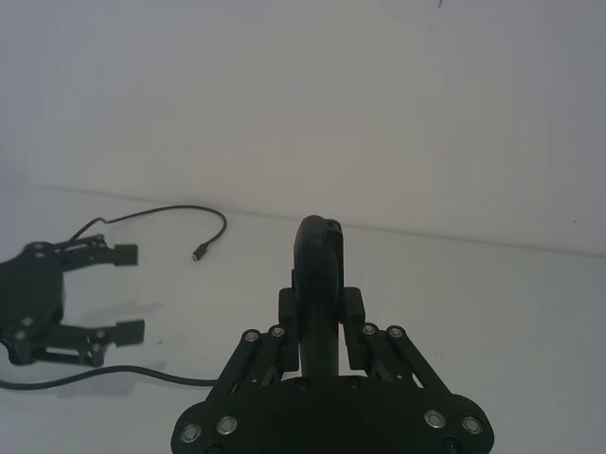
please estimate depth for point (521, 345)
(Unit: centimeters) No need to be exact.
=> 39 cm
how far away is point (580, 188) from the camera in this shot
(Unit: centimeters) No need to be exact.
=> 51 cm
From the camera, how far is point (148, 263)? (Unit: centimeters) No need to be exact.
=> 49 cm
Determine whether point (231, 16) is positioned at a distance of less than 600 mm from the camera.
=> Yes
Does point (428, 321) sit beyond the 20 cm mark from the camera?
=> Yes
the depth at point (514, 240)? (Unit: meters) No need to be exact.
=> 0.56 m
